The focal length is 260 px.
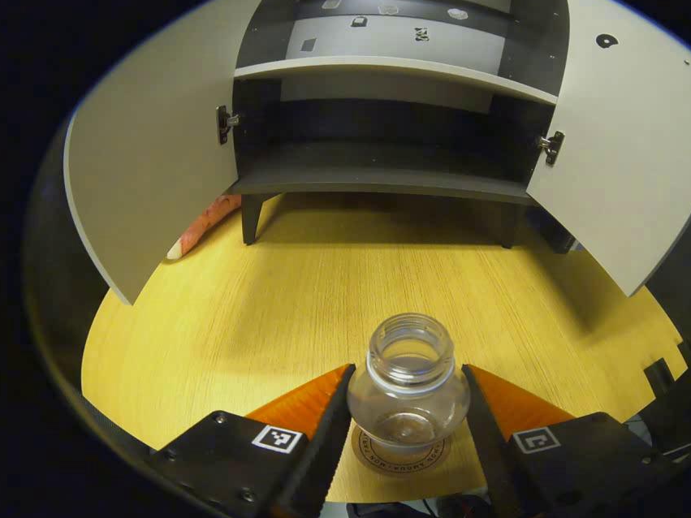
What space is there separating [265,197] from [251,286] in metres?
0.15

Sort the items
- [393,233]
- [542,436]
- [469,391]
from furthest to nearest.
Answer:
[393,233]
[469,391]
[542,436]

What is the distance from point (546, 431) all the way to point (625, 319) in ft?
1.37

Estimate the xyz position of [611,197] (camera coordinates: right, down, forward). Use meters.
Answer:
(0.254, -0.075, 0.147)

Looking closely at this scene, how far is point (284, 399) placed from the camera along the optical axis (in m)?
0.10

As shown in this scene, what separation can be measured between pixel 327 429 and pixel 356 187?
11.48 inches

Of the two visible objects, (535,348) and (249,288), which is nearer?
(535,348)

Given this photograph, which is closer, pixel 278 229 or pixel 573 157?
pixel 573 157

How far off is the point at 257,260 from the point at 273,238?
0.192 ft

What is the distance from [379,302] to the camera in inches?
12.36

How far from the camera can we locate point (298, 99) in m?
0.46

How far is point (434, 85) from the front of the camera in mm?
409

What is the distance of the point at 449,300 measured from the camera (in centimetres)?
30.5

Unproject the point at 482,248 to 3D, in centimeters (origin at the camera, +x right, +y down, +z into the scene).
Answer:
(22.3, -2.2, 38.2)

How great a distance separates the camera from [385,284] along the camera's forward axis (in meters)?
0.34

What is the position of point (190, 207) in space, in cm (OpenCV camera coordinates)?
(-17.1, -6.1, 24.0)

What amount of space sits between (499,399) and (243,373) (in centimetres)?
25.6

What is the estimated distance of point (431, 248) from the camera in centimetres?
38.7

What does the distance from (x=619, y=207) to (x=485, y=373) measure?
0.23 m

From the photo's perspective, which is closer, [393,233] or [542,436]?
[542,436]

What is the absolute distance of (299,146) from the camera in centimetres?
45.5

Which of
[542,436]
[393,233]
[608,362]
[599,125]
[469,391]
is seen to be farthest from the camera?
[393,233]

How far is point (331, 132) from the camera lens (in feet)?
1.65
